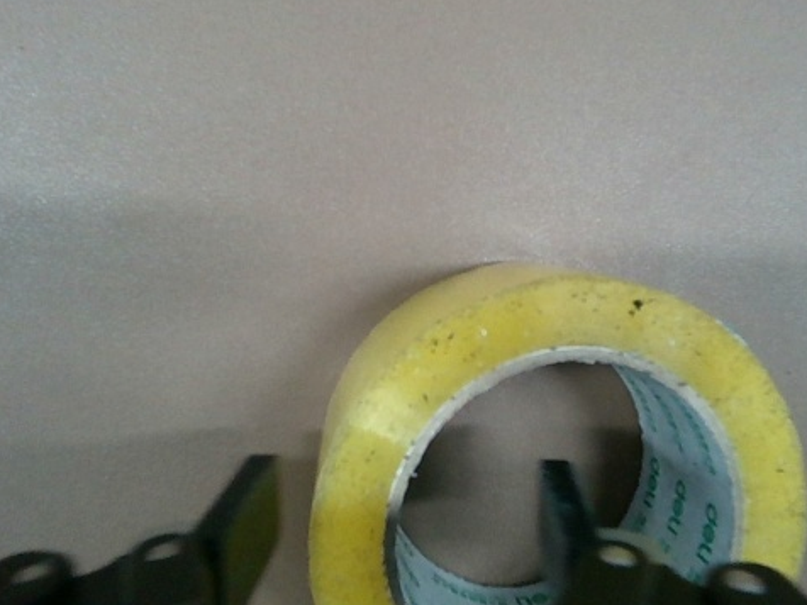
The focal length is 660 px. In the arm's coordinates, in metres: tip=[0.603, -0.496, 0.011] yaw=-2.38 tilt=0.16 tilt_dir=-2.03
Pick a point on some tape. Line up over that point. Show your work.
Tape: pixel (721, 493)
Where the gripper would land: (403, 491)
Error right in the image ~ 0.068 m
Error up in the image ~ 0.010 m
Image right, in the arm's axes = (cos(yaw), sin(yaw)) = (cos(-2.38), sin(-2.38)) = (-0.724, -0.690)
Image up, in the arm's axes = (-sin(yaw), cos(yaw)) = (0.690, -0.724)
Move = error right * image right + error up * image up = 0.068 * (-0.724, -0.690) + 0.010 * (0.690, -0.724) = (-0.042, -0.054) m
Goal = tip + move = (0.603, -0.496) + (-0.042, -0.054) = (0.561, -0.550) m
Length of the move = sqrt((-0.042)**2 + (-0.054)**2) = 0.068 m
Already lined up (within 0.02 m)? 0.068 >= 0.02, so no
